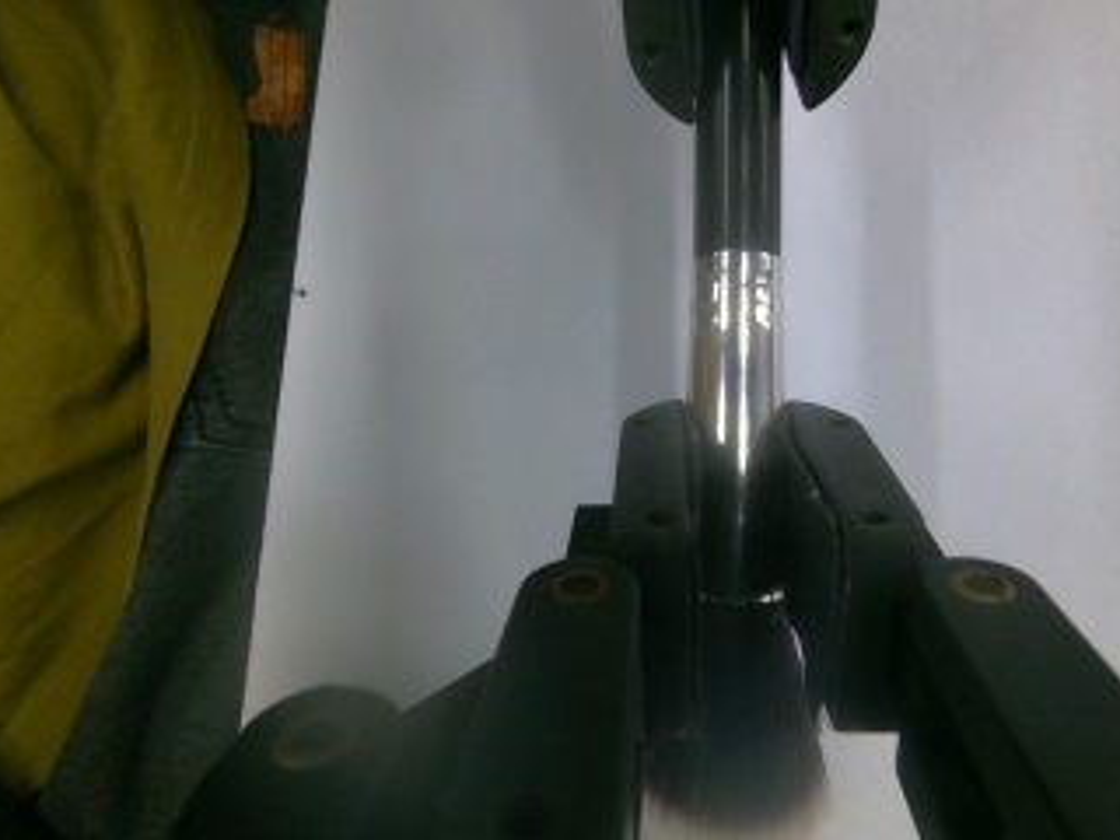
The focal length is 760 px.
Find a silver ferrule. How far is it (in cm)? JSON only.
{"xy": [736, 288], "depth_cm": 8.7}
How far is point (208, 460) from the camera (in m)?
0.238
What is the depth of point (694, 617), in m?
0.072
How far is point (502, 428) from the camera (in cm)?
16.4
